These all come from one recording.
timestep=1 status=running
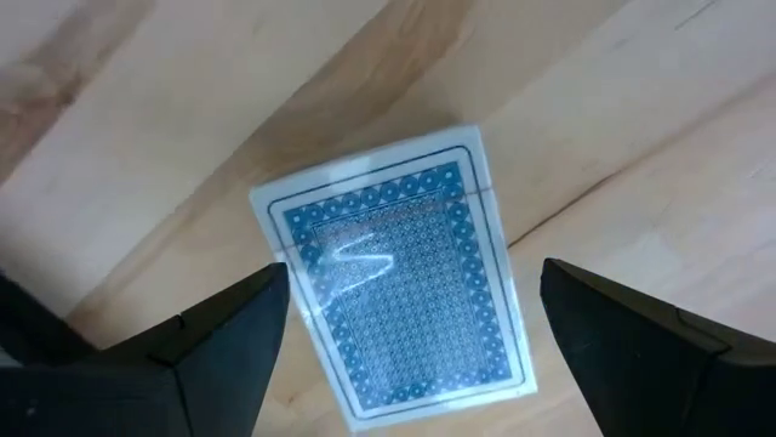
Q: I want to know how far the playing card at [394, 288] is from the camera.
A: 0.123 m.
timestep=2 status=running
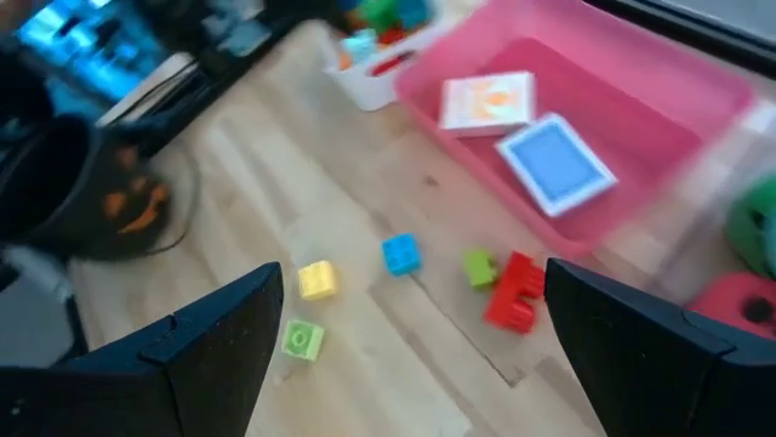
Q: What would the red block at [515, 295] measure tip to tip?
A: 0.061 m.
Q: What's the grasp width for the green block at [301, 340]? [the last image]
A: 0.036 m.
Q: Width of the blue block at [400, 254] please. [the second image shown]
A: 0.038 m.
